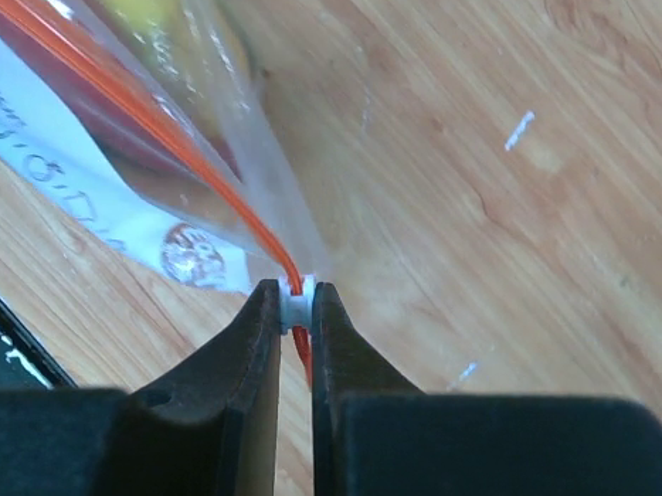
Depth to the white slider near (298, 295), please. Reply in plain English. -> The white slider near (298, 295) sits about 5.5 inches away.
What's the length of the vector from pixel (533, 223) to the white slider near (298, 295)? Reply in plain English. -> Best guess: 8.8 inches.
ok so pixel (124, 172) and pixel (533, 223), which one is further away from the camera in this shot
Reply in plain English. -> Pixel (533, 223), by depth.
Please verify whether the lens is less than 3.6 inches from pixel (98, 192). -> no
Is pixel (135, 323) more distant from the camera than 10 inches? -> yes
How much is the distance from pixel (135, 323) to pixel (390, 48)? Reply in plain English. -> It's about 8.7 inches.
distance from camera to pixel (457, 182)? Reply in plain English. -> Approximately 12.6 inches.
Check the photo: how much farther is pixel (390, 48) than pixel (119, 132)? Reply in plain English. -> 7.2 inches behind.
